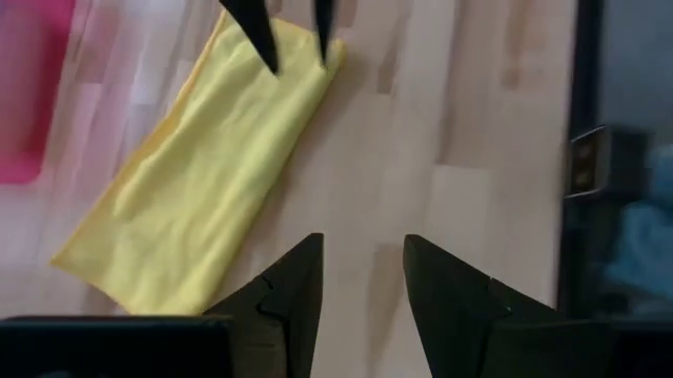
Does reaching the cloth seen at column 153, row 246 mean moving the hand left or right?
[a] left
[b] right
[a]
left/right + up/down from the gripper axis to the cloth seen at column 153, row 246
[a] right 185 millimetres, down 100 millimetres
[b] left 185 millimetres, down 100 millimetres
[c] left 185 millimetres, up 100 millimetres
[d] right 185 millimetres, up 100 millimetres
[b]
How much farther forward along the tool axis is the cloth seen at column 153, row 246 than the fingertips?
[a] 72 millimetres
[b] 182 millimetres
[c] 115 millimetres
[b]
